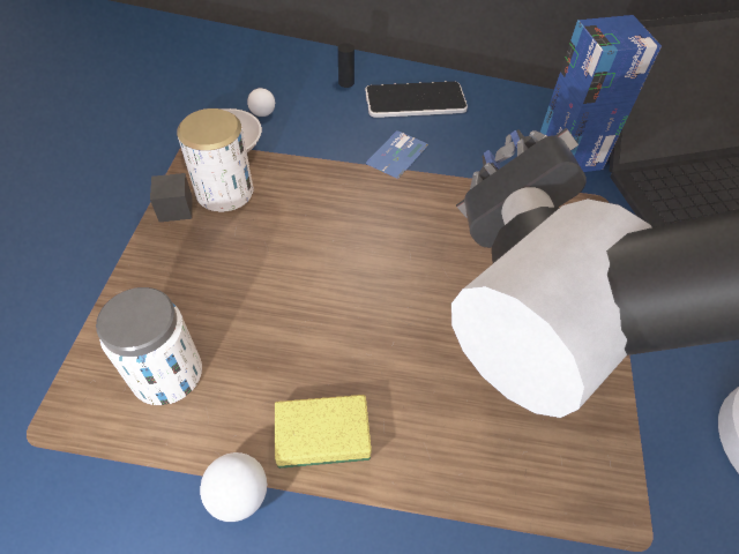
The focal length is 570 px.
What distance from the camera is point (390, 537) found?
50.3 centimetres

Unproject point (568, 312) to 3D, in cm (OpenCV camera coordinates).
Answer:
(11.7, 2.1, 33.4)

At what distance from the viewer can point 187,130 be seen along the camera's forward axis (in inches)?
25.75

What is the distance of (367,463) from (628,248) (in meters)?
0.316

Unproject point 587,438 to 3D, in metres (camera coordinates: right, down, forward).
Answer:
(0.215, 0.159, 0.562)

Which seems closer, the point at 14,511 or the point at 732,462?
the point at 14,511

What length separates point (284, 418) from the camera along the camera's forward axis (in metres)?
0.539

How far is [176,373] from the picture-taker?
0.534 m

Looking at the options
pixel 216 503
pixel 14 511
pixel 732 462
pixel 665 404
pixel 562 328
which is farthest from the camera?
pixel 665 404

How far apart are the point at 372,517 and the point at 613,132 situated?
56.3 cm

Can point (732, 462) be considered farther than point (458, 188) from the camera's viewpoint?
No

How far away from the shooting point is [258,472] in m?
0.489

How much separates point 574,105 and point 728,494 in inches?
18.17

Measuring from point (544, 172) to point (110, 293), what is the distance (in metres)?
0.487

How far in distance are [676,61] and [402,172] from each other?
381mm

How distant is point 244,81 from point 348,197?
304mm

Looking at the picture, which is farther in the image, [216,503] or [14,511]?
[14,511]

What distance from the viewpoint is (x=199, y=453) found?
1.780ft

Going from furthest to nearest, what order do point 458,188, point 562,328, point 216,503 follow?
point 458,188
point 216,503
point 562,328

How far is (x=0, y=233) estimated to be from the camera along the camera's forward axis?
0.698 metres

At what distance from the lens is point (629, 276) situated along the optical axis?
346 mm

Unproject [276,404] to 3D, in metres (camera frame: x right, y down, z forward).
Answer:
(-0.090, 0.123, 0.547)

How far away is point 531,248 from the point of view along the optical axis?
14.67 inches
